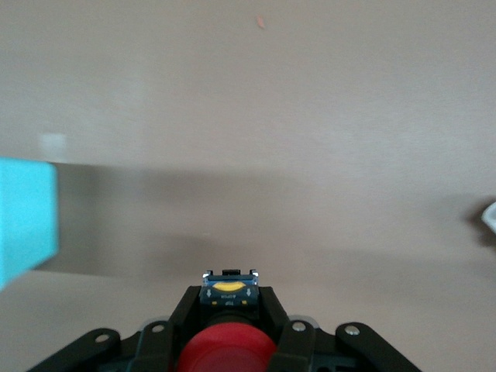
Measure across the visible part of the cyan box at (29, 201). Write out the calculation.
Real size ≈ 9.8 cm
Edge pixels: (29, 160), (29, 270)
Size in the image = 270 − 160 = 110 px
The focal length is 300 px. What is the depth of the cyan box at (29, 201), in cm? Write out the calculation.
Depth = focal length × real size / size in the image = 300 × 9.8 / 110 = 26.7 cm
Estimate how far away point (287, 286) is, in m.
0.285
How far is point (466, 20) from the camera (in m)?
0.252
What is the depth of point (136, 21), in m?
0.273
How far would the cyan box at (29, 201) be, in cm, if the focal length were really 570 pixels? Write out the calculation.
Depth = focal length × real size / size in the image = 570 × 9.8 / 110 = 50.8 cm
